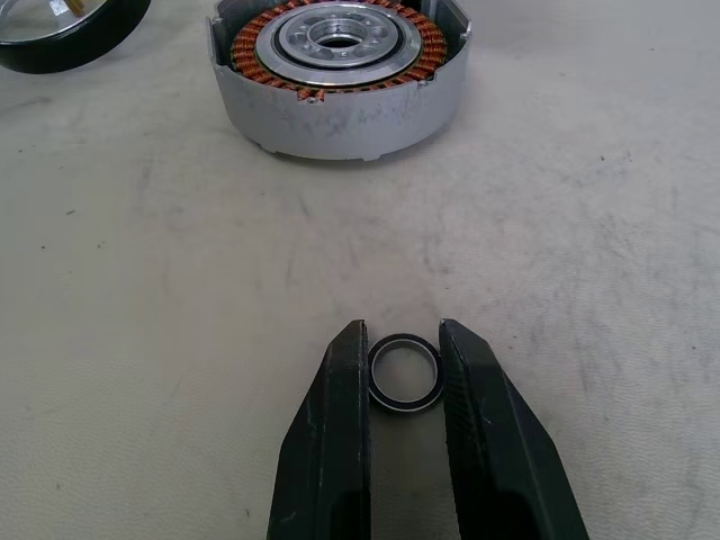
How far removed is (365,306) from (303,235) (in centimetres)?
3.0

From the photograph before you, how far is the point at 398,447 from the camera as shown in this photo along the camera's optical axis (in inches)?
3.75

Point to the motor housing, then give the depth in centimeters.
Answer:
(338,78), 14.0 centimeters

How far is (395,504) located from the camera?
88mm

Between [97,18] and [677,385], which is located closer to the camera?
[677,385]

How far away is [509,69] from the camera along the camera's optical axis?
0.605 ft

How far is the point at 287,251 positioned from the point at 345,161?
4.2cm

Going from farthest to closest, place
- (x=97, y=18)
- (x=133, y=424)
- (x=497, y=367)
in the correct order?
(x=97, y=18), (x=133, y=424), (x=497, y=367)

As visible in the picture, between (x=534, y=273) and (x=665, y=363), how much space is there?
0.122ft

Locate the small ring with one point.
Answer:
(405, 374)

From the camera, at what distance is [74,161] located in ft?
0.496

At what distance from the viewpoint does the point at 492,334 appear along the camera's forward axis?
0.111m

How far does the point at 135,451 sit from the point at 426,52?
0.486 ft

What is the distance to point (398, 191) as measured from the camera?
141 millimetres

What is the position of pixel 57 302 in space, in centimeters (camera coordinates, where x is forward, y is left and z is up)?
(11.7, 7.9, -0.9)

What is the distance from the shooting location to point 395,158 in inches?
5.93

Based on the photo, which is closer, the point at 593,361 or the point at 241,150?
the point at 593,361

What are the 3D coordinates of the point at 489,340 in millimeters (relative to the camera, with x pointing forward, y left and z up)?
(110, -34, -18)

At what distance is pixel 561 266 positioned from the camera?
123 millimetres
